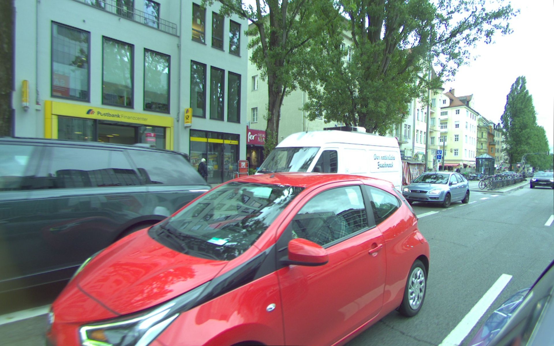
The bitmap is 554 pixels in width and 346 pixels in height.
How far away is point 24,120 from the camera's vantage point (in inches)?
506

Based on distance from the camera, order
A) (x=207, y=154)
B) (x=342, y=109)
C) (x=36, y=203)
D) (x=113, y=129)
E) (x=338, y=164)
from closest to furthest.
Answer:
(x=36, y=203)
(x=338, y=164)
(x=342, y=109)
(x=113, y=129)
(x=207, y=154)

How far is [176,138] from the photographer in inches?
716

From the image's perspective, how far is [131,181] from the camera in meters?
3.47

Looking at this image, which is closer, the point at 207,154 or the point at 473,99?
the point at 207,154

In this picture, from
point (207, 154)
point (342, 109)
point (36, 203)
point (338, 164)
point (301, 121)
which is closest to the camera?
point (36, 203)

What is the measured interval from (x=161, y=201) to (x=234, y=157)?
18.8m

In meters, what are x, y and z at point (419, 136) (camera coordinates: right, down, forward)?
(26.54, -5.81, 52.04)

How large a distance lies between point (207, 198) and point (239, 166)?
34.7 feet

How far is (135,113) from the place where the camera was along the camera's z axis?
1626cm

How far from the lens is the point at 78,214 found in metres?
3.10

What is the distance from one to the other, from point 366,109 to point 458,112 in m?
74.9

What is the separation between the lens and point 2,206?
8.95 ft

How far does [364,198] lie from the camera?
764 centimetres

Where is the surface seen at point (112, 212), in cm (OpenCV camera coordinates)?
(-187, 48, 332)

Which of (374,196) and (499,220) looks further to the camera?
(499,220)

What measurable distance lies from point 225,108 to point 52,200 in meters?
18.0

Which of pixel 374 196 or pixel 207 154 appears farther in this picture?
pixel 207 154

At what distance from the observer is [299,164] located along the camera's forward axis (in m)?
7.98

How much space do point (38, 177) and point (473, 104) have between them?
318 ft

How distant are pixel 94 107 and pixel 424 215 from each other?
52.2 feet

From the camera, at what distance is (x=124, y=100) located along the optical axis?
16.3 m

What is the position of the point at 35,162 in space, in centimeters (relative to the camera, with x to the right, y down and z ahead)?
(-253, -7, 305)
